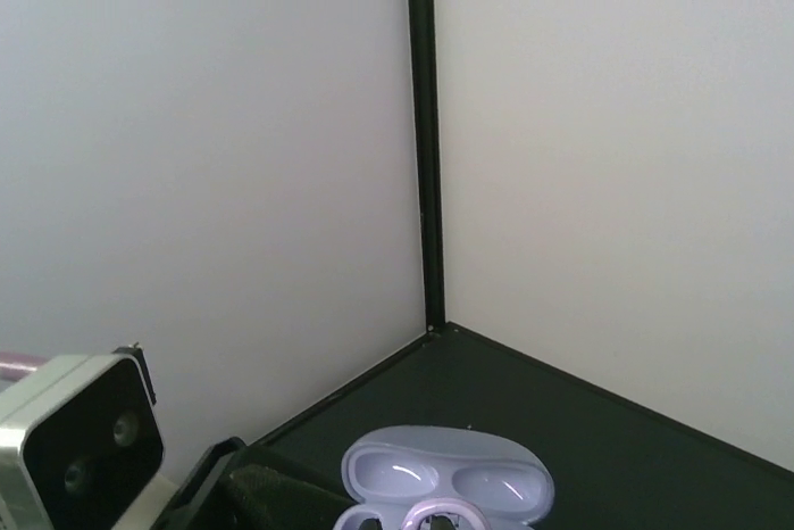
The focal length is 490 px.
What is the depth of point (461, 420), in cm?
72.6
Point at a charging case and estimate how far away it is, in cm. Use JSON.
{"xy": [409, 465], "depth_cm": 15.8}
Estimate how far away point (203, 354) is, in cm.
67.1
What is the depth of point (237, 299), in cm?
68.8
